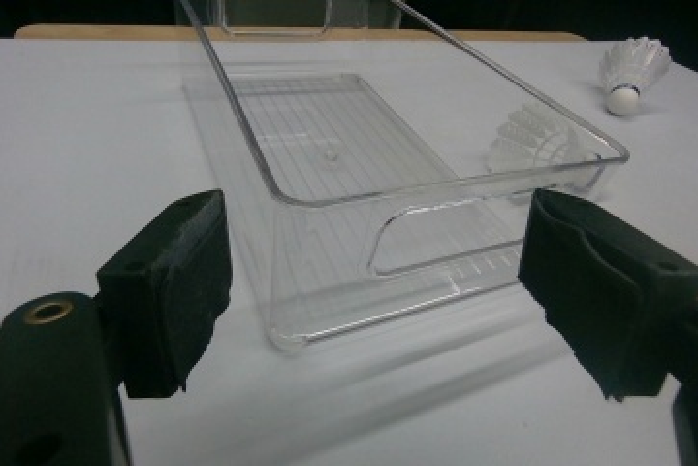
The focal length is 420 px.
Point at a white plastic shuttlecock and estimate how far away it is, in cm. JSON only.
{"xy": [636, 61], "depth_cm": 42.0}
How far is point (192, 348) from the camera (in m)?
0.081
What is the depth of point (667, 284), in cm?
6.9
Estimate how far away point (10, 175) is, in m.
0.224
